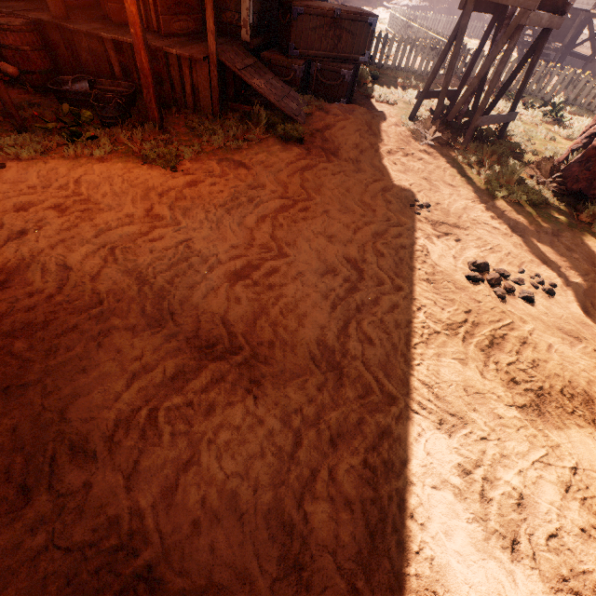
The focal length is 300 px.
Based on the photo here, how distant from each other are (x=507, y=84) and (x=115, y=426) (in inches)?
381

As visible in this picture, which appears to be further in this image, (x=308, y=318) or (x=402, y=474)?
(x=308, y=318)

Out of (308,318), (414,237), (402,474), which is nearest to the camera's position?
(402,474)

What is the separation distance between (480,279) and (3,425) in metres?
4.72

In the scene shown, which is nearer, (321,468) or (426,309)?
(321,468)

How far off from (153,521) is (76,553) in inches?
15.7

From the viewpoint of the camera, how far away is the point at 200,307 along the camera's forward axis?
2.92m

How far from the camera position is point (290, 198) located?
441 cm

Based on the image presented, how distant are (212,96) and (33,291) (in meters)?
4.79

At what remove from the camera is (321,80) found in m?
7.18

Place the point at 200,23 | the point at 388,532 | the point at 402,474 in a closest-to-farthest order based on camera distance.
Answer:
1. the point at 388,532
2. the point at 402,474
3. the point at 200,23

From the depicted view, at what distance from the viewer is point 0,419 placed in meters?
2.07

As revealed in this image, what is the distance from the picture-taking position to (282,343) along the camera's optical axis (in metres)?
2.78

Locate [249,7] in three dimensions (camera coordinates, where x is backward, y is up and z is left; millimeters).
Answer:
(-6008, 5848, 986)

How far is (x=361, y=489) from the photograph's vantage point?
81.4 inches

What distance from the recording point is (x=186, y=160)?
4.73 metres

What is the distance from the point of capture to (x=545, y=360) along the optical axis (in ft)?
9.97

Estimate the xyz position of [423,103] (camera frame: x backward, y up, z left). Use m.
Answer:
(-8.84, 5.76, -3.72)

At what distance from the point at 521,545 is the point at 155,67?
26.5 ft

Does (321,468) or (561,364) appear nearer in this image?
(321,468)

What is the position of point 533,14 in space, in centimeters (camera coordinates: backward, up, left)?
(-522, 497, -412)

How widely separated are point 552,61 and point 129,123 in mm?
18384

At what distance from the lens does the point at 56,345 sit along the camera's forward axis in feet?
8.09
